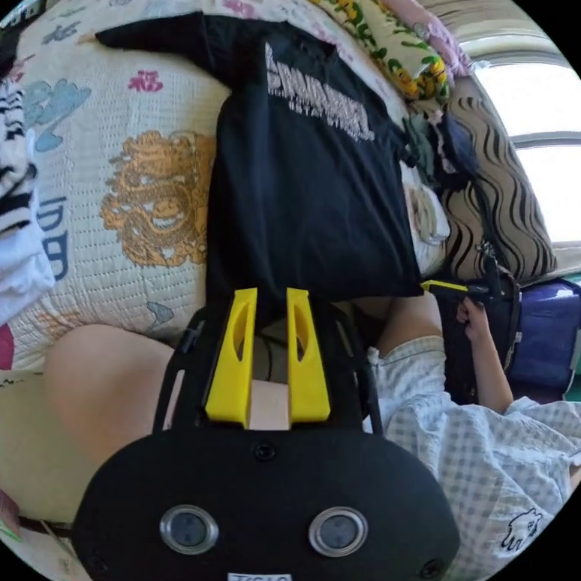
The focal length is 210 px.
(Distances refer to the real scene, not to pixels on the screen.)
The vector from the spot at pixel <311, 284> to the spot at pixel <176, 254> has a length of 24 cm.
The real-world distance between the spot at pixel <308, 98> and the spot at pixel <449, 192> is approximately 110 cm.
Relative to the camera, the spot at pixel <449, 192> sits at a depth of 98 cm.
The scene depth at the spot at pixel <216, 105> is 26 cm.
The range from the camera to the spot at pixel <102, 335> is 19 cm.
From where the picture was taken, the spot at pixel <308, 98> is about 36 cm away.
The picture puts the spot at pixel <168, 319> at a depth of 25 cm.
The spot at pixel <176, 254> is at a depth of 23 cm.
